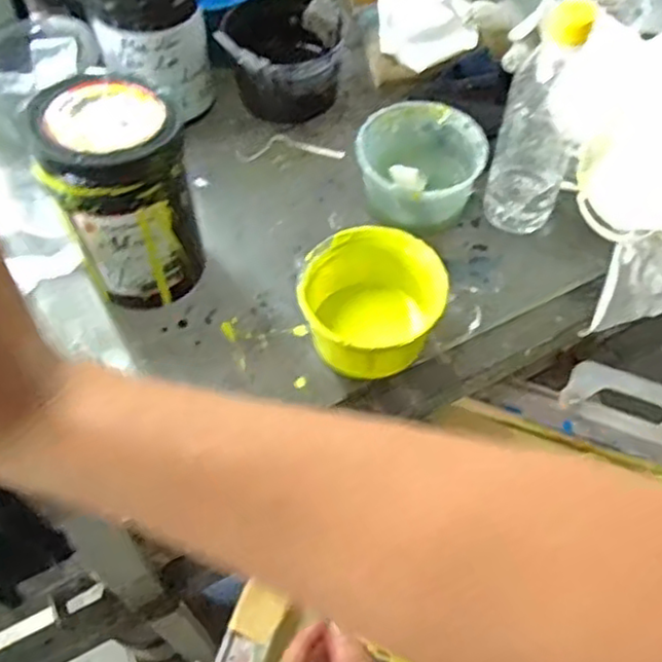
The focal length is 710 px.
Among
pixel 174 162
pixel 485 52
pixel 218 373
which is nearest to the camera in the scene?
pixel 174 162

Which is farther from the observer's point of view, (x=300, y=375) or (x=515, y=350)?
(x=515, y=350)

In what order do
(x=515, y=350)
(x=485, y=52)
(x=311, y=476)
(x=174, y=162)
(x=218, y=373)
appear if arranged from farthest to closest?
(x=485, y=52) > (x=515, y=350) > (x=218, y=373) > (x=174, y=162) > (x=311, y=476)

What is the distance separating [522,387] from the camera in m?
0.694

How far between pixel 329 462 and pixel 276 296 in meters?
0.426

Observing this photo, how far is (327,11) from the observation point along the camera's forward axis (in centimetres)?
76.2

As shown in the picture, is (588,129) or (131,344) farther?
(588,129)

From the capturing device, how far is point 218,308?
0.625m

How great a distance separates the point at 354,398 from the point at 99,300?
0.249 meters

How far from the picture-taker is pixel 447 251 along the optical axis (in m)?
0.666

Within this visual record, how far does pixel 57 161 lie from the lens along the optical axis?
48.3cm

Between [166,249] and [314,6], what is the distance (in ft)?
1.181

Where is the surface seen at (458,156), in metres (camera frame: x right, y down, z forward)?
(0.125, -0.170, 0.691)

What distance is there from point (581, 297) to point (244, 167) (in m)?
0.361

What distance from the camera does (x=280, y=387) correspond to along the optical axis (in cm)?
58.8

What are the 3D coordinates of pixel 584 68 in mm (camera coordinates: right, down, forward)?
(264, -273, 736)

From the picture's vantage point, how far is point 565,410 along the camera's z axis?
682mm

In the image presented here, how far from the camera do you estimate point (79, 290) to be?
64.6 centimetres

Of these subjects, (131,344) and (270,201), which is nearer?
(131,344)

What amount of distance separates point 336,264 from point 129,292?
0.176 m

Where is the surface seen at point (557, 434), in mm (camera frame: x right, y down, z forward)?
(218, 99, 679)

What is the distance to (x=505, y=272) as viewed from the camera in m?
0.649

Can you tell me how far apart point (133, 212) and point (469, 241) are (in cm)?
31.5
